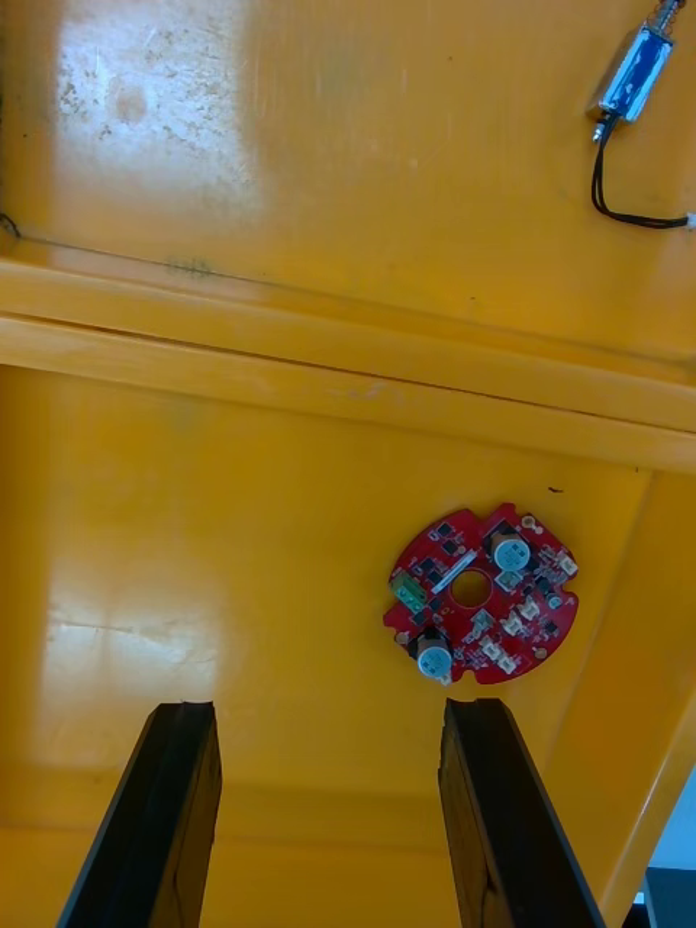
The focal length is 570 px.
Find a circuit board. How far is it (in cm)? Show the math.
Location: (525, 606)
Endpoints: (418, 661), (548, 531)
Size in the image = √((548 - 418)² + (661 - 531)²) = 184 px
True size ≈ 8.7 cm
Distance from the camera = focal length × true size / size in the image = 570 × 8.7 / 184 = 27.0 cm
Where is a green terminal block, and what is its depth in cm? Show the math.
Location: (412, 595)
Endpoints: (394, 576), (424, 606)
Size in the image = √((424 - 394)² + (606 - 576)²) = 42 px
True size ≈ 1.9 cm
Distance from the camera = focal length × true size / size in the image = 570 × 1.9 / 42 = 25.8 cm
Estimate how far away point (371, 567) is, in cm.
27.8
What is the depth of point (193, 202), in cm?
22.3
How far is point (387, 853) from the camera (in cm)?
33.4
